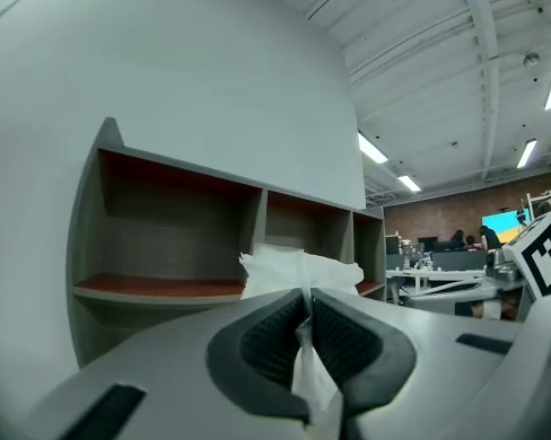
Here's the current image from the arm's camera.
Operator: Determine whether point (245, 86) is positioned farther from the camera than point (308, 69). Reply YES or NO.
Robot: NO.
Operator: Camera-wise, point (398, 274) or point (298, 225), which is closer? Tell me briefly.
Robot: Looks like point (298, 225).
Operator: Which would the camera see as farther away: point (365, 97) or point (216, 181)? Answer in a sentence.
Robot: Point (365, 97) is the farther one.
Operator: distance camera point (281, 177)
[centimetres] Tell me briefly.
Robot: Depth: 52.2 cm.
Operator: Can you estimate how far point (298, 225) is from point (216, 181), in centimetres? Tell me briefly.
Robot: Close to 30.9 cm.
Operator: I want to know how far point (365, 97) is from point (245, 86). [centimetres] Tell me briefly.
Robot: Somewhere around 186.2 cm.
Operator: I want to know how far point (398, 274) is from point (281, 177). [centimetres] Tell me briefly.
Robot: Just about 253.7 cm.
